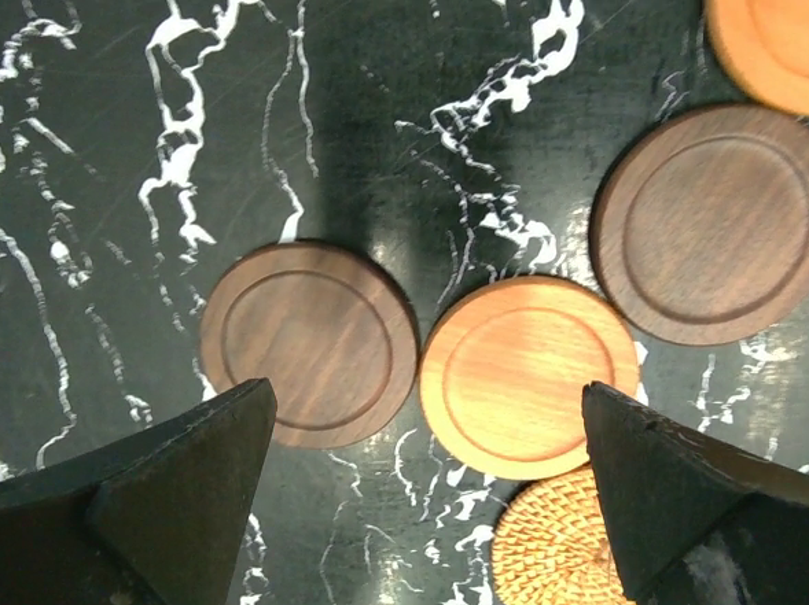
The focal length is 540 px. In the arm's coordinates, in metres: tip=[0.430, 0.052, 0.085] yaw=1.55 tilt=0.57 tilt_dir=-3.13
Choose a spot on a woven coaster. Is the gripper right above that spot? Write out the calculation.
Woven coaster: at (555, 575)
Spot straight below the gripper: (429, 319)
Error right in the picture ≈ 0.061 m
Error up in the picture ≈ -0.124 m
Picture right, in the arm's axes = (cos(yaw), sin(yaw)) = (cos(1.55), sin(1.55)) = (0.021, 1.000)
Picture up, in the arm's axes = (-sin(yaw), cos(yaw)) = (-1.000, 0.021)
Move = error right × picture right + error up × picture up = 0.061 × (0.021, 1.000) + (-0.124) × (-1.000, 0.021) = (0.125, 0.058) m
New position = tip + move = (0.430, 0.052) + (0.125, 0.058) = (0.555, 0.110) m
Length of the move = √(0.125² + 0.058²) = 0.138 m
Lined up (within 0.02 m)? 0.138 ≥ 0.02, so no
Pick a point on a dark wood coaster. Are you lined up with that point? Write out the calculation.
Dark wood coaster: at (717, 228)
Spot straight below the gripper: (429, 319)
Error right in the picture ≈ 0.106 m
Error up in the picture ≈ 0.039 m
Picture right, in the arm's axes = (cos(yaw), sin(yaw)) = (cos(1.55), sin(1.55)) = (0.021, 1.000)
Picture up, in the arm's axes = (-sin(yaw), cos(yaw)) = (-1.000, 0.021)
Move = error right × picture right + error up × picture up = 0.106 × (0.021, 1.000) + 0.039 × (-1.000, 0.021) = (-0.037, 0.107) m
New position = tip + move = (0.430, 0.052) + (-0.037, 0.107) = (0.393, 0.159) m
Length of the move = √((-0.037)² + 0.107²) = 0.113 m
Lined up (within 0.02 m)? 0.113 ≥ 0.02, so no
